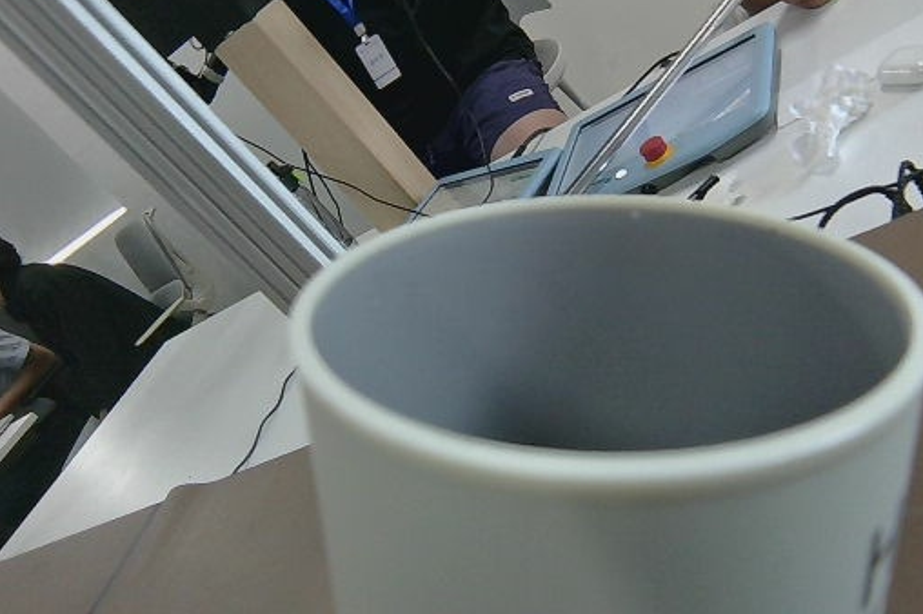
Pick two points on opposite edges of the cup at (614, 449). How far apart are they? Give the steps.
Real size: about 7.4 cm
Edges: (313, 449), (913, 449)
Size in the image = 913 - 313 = 600 px
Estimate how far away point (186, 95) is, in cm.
52.6
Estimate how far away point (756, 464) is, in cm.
8.7
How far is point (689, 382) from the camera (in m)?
0.15
